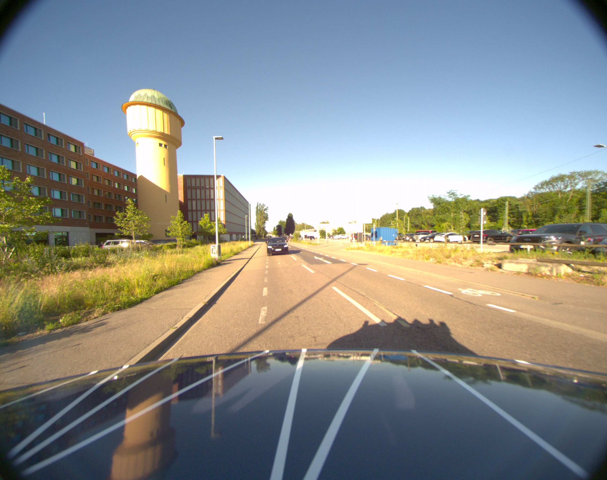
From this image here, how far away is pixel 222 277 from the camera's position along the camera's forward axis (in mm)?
9713

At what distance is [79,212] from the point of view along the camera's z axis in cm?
3999

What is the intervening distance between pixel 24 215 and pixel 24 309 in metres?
11.9

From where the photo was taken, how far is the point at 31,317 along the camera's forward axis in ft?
12.8

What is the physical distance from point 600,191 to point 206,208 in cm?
13037

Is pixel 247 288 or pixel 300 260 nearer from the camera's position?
pixel 247 288

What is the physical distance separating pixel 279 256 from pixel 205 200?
56.0 meters

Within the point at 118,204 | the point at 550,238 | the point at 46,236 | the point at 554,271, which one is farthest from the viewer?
the point at 118,204

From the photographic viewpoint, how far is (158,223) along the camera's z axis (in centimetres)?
5056

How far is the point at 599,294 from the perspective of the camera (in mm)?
5459

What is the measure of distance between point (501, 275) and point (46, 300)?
45.2ft

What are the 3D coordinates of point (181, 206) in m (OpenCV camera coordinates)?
(-37.62, -11.00, 64.84)

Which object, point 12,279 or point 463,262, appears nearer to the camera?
point 12,279

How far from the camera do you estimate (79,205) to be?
3942cm

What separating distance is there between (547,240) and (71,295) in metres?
18.2

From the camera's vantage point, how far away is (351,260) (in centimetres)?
1495

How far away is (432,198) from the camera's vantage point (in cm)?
1467

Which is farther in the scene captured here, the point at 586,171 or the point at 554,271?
the point at 586,171

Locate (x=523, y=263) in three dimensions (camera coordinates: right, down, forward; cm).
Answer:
(822, 80, 800)

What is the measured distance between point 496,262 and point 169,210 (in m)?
60.2

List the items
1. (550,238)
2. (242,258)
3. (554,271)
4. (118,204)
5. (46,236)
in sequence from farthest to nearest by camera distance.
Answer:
1. (118,204)
2. (242,258)
3. (46,236)
4. (550,238)
5. (554,271)

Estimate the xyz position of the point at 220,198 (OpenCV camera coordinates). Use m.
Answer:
(-26.20, -13.52, 66.27)

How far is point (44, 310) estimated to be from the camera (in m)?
4.67
